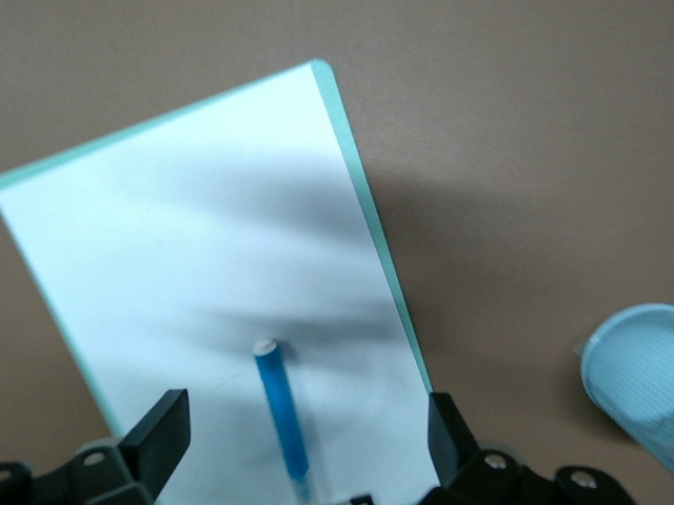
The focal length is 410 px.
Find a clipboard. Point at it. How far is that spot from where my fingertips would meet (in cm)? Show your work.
Where the fingertips would meet: pixel (312, 402), depth ≈ 16.4 cm
Clipboard: pixel (200, 231), depth ≈ 25.1 cm
Ahead = object depth - fingertip depth = 25.1 - 16.4 = 8.7 cm
Right of the fingertips ≈ -7.5 cm
Down from the fingertips ≈ -7.4 cm
Straight-line distance = √(ahead² + right² + down²) = √(8.7² + (-7.5)² + (-7.4)²) = 13.7 cm
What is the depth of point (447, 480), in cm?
12.0
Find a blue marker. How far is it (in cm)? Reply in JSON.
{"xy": [282, 423], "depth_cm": 26.1}
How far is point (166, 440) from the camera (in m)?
0.13
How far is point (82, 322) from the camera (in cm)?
26.6
